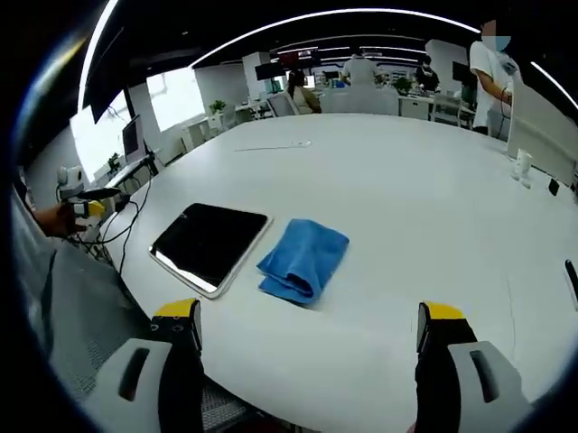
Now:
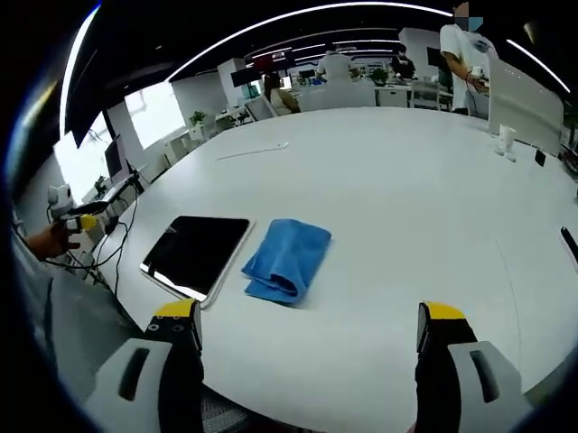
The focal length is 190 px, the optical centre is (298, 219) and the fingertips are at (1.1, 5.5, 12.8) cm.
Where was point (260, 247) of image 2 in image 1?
[277, 245]
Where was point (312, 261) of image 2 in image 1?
[329, 264]
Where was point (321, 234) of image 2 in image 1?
[339, 238]
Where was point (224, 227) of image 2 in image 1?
[241, 220]
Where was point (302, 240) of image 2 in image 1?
[320, 242]
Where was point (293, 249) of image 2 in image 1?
[311, 250]
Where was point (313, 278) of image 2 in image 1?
[328, 280]
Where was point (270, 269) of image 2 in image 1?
[287, 268]
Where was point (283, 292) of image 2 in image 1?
[297, 292]
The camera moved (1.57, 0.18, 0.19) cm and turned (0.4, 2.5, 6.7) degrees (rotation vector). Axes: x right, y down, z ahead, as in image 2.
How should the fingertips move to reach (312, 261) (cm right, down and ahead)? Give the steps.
Match in image 1: (329, 264)
Lens distortion: small
Corrected for the turn = (329, 264) rotated by (-0.4, -2.5, -6.7) degrees = (326, 262)
Parallax in x = 326 - 312 = 14 px
Pixels from centre = 326 - 298 = 28 px
Depth = (focal length * move right - pixels from centre * move ahead) / parallax = (190 * 1.57 - 28 * 0.19) / 14 = (298.3 - 5.32) / 14 = 292.98 / 14 = 20.9 cm
Right of the camera = (x - centre x) * depth / focal length = (312 - 298) * 20.9 / 190 = 1.5 cm
Down from the camera = (y - centre y) * depth / focal length = (261 - 219) * 20.9 / 190 = 4.6 cm
From the fingertips = (right, down, depth) - fingertips = (1.5, 4.6, 20.9) - (1.1, 5.5, 12.8) = (0.4, -0.9, 8.1) cm
Between the fingers? no
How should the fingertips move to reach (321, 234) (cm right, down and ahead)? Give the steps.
Match in image 1: (339, 238)
Lens distortion: too large to triangulate
Depth by eye: about 23.4 cm
Right of the camera = (x - centre x) * depth / focal length = (321 - 298) * 23.4 / 190 = 2.8 cm
Down from the camera = (y - centre y) * depth / focal length = (234 - 219) * 23.4 / 190 = 1.8 cm
From the fingertips = (right, down, depth) - fingertips = (2.8, 1.8, 23.4) - (1.1, 5.5, 12.8) = (1.7, -3.7, 10.6) cm
Between the fingers? no
